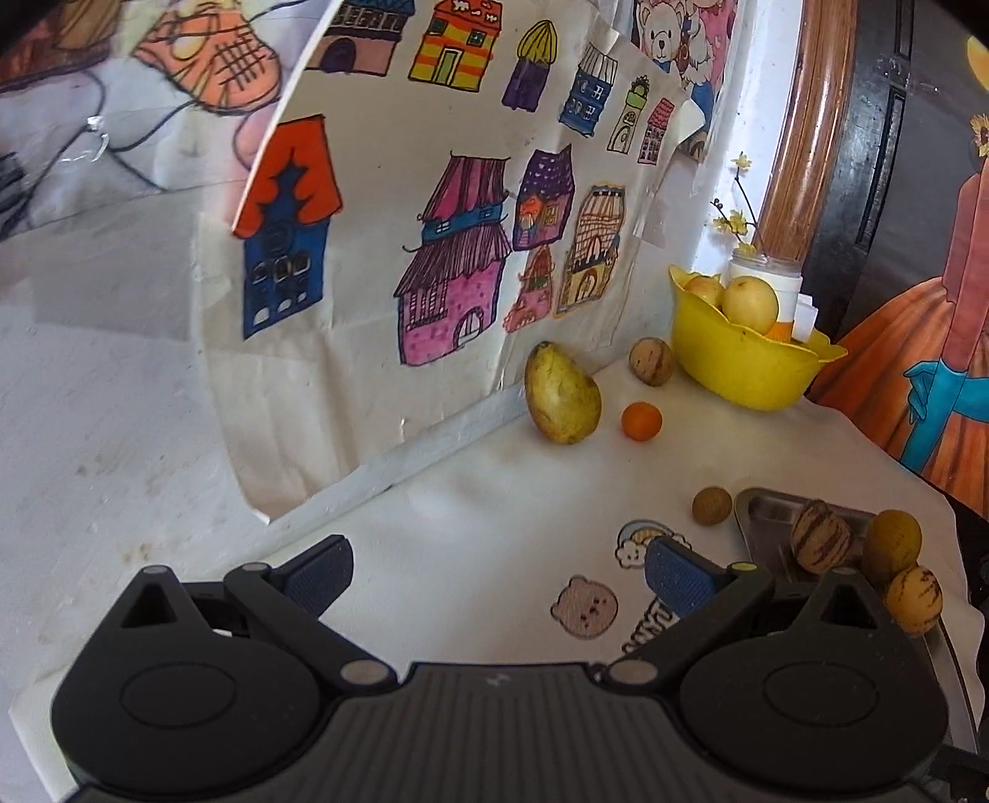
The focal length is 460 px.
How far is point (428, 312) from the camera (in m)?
0.225
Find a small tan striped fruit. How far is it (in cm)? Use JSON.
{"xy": [819, 536], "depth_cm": 24.5}
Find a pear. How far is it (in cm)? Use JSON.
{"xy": [561, 394], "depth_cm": 30.9}
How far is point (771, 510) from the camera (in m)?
0.304
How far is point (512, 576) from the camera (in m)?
0.232
